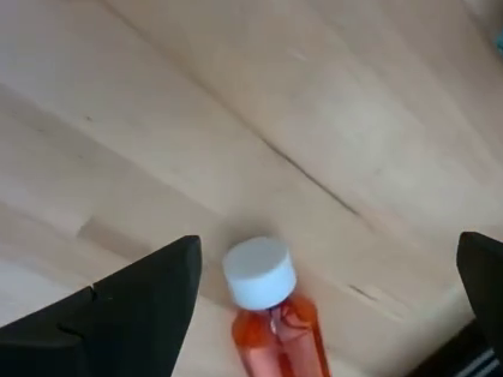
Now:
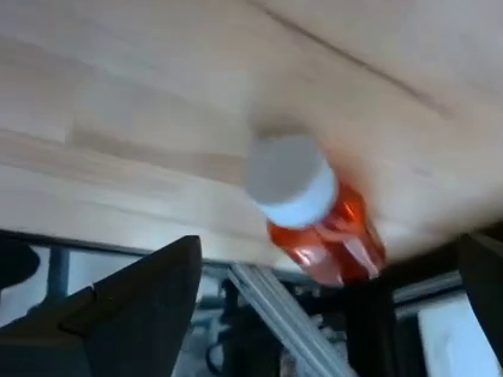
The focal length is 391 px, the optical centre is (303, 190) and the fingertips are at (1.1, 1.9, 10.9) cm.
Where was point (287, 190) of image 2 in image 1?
[260, 267]
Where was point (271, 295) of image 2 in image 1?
out of view
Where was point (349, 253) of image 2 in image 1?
[301, 360]
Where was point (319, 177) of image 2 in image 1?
[285, 263]
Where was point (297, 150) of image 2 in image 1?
[268, 244]
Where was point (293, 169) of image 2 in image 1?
[265, 256]
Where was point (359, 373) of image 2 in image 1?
out of view
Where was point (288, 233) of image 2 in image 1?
[253, 321]
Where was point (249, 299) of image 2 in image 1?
out of view
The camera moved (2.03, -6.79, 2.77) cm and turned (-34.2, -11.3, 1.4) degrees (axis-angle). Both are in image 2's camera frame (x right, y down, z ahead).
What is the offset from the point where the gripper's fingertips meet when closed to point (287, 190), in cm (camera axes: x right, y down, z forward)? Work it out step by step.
Match in image 1: (260, 267)
Lens distortion: small
Without the rotation = (260, 267) rotated by (34.2, 11.3, -1.4) degrees = (338, 23)
Parallax in y = 23 - 190 = -167 px
Pixels from centre = 23 - 190 = -167 px
Depth = (focal length · move down - pixels from centre · move ahead) / parallax = (391 · (-6.79) - (-167) · 2.77) / (-167) = (-2654.89 - (-462.59)) / (-167) = -2192.3 / (-167) = 13.1 cm
Right of the camera = (x - centre x) · depth / focal length = (287 - 303) · 13.1 / 391 = -0.5 cm
Down from the camera = (y - centre y) · depth / focal length = (190 - 190) · 13.1 / 391 = 0.0 cm
From the fingertips = (right, down, depth) - fingertips = (-0.5, 0.0, 13.1) - (1.1, 1.9, 10.9) = (-1.6, -1.9, 2.2) cm
Would closing now pinch that exact spot? no
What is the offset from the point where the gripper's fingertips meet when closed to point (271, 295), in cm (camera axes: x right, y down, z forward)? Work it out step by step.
Match in image 1: out of view, so can't triangulate
Depth ≈ 28.3 cm
Right of the camera = (x - centre x) · depth / focal length = (271 - 303) · 28.3 / 391 = -2.3 cm
Down from the camera = (y - centre y) · depth / focal length = (295 - 190) · 28.3 / 391 = 7.6 cm
From the fingertips = (right, down, depth) - fingertips = (-2.3, 7.6, 28.3) - (1.1, 1.9, 10.9) = (-3.4, 5.7, 17.4) cm
Would closing now pinch that exact spot? no
